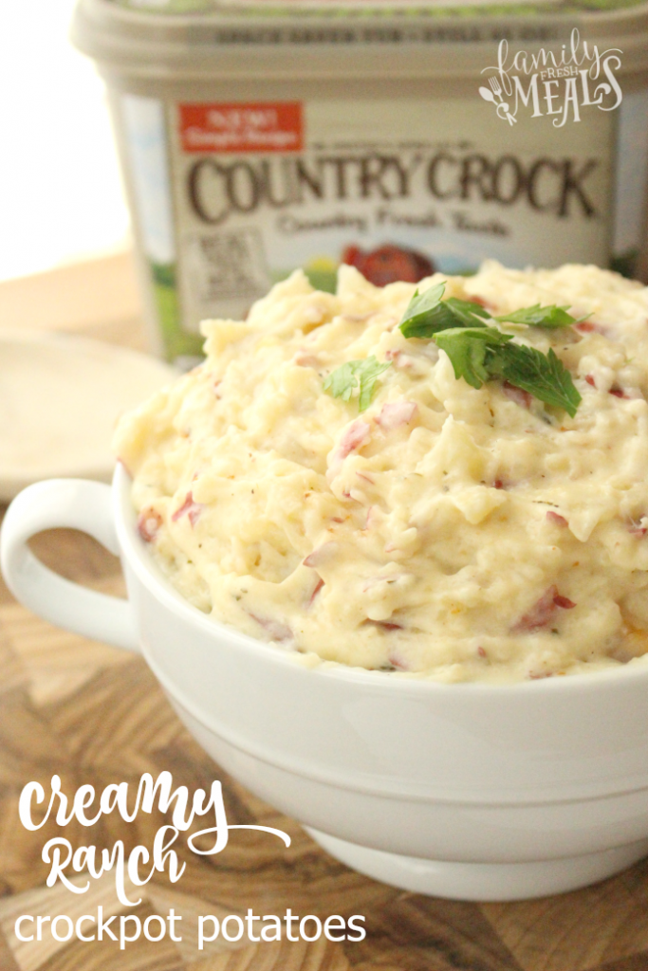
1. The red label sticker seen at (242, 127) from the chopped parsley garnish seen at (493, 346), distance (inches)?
7.4
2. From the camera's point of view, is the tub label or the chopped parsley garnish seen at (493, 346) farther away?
tub label
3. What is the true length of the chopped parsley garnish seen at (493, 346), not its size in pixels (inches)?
1.5
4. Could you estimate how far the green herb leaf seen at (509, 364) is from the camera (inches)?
13.9
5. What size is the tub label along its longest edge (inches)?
5.6
